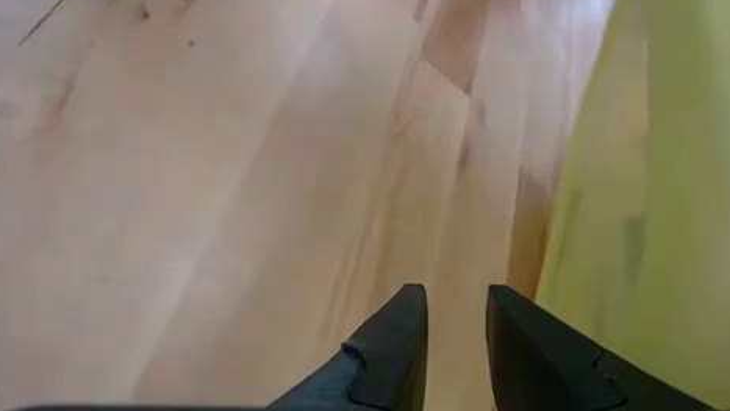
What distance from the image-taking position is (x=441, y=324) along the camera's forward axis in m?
0.214

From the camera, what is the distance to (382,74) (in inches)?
9.82

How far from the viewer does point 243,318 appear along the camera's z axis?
6.63 inches

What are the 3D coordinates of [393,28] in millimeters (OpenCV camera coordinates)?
(15, -92, 267)

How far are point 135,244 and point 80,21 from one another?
0.076 metres

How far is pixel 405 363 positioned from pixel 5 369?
0.373 feet

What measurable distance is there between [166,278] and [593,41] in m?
0.406

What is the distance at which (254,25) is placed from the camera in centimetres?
21.5

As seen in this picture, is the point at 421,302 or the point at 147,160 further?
the point at 147,160

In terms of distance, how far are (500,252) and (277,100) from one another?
0.131 metres

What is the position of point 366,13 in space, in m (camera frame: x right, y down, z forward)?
(0.001, -0.097, 0.259)

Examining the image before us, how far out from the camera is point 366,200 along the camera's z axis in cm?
21.5

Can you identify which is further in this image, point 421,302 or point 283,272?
point 283,272

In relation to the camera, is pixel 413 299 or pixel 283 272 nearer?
pixel 413 299

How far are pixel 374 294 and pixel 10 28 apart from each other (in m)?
0.144

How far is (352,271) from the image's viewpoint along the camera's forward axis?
0.652ft

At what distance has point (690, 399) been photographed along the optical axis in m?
0.057

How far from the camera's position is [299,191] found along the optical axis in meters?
0.198

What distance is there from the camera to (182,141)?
0.179m

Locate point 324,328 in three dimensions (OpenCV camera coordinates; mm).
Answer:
(-14, 44, 183)

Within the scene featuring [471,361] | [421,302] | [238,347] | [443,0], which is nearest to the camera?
[421,302]

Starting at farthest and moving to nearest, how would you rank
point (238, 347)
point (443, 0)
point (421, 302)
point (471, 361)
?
point (443, 0), point (471, 361), point (238, 347), point (421, 302)

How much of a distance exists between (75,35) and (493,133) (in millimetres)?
201
